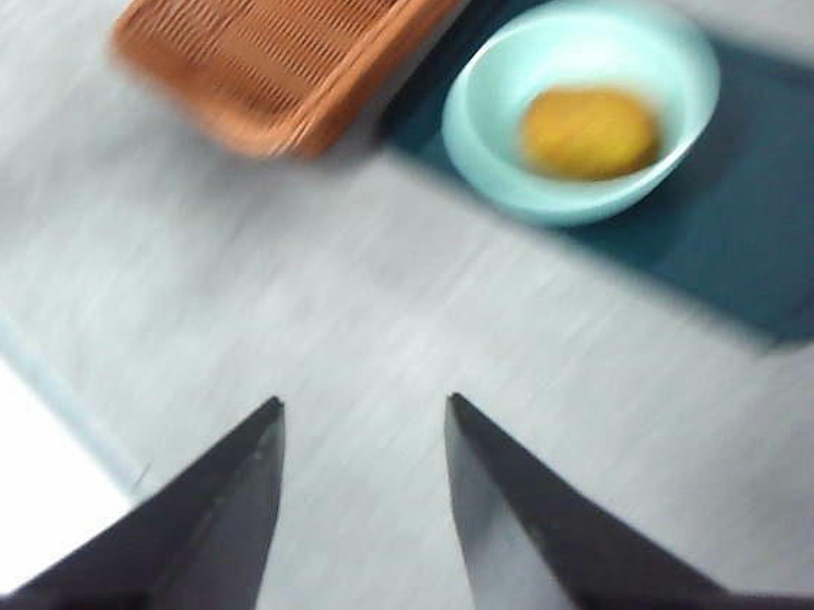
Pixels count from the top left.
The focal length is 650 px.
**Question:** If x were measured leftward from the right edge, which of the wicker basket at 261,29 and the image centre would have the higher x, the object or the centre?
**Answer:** the object

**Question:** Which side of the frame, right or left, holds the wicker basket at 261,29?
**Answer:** left

